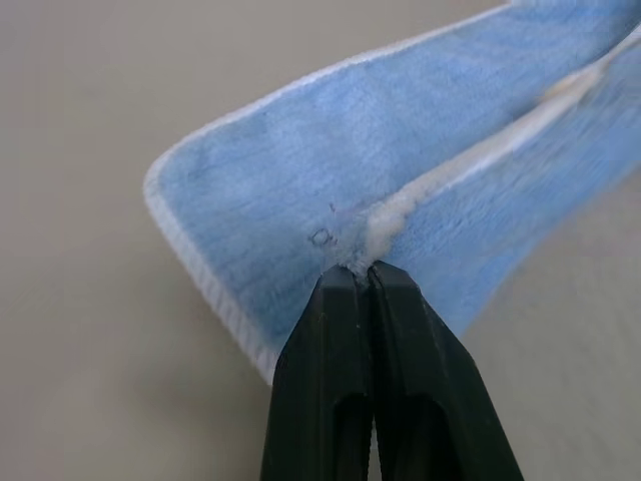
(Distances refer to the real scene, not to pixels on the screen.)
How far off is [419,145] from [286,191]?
0.208 feet

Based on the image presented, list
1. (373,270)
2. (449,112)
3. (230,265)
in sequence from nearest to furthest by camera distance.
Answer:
(373,270) → (230,265) → (449,112)

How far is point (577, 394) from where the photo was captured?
0.481 ft

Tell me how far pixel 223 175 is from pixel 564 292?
15.0 cm

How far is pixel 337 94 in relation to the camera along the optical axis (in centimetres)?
19.0

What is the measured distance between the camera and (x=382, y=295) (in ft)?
0.24

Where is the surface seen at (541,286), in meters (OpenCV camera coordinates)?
(0.091, 0.018, 0.161)

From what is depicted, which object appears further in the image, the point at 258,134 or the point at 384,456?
the point at 258,134

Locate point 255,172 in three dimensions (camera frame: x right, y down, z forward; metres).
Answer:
(-0.026, -0.028, 0.158)

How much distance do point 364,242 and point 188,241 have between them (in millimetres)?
74

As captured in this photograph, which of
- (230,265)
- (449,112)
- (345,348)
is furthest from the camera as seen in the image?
(449,112)

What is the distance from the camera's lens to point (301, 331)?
2.71 inches

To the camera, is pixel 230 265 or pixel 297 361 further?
pixel 230 265

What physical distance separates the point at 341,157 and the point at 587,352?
0.13 metres

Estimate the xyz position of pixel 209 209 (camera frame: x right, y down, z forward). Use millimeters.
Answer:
(-41, -12, 148)

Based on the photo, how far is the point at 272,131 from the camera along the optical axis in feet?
0.56

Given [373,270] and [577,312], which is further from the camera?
[577,312]

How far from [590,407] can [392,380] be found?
0.420 ft

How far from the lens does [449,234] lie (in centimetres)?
12.8

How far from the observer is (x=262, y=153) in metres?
0.16

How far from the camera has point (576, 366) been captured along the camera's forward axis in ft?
0.50

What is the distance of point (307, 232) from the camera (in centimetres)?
14.1

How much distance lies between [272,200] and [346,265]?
68 mm
